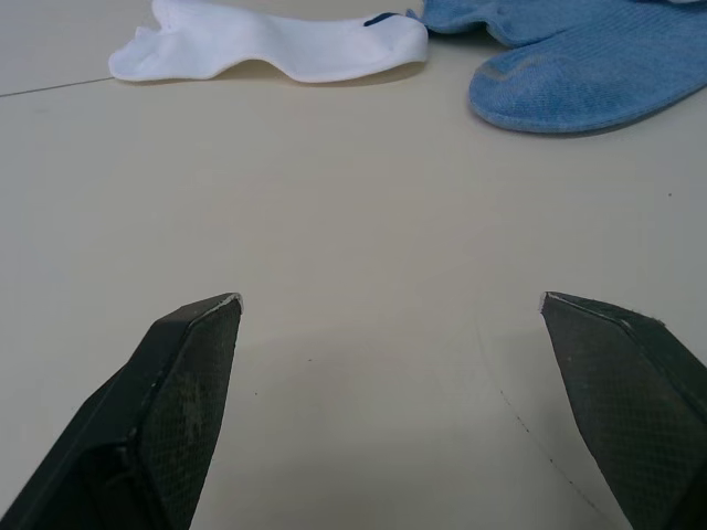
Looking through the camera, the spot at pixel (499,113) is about 18.2 cm away.
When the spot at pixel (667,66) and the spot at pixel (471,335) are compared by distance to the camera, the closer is the spot at pixel (471,335).
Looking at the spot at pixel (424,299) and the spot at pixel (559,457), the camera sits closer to the spot at pixel (559,457).
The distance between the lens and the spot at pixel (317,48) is 25.4 cm.
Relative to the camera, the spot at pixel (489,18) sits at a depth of 22.4 cm.
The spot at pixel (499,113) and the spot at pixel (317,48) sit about 12.7 cm from each other.
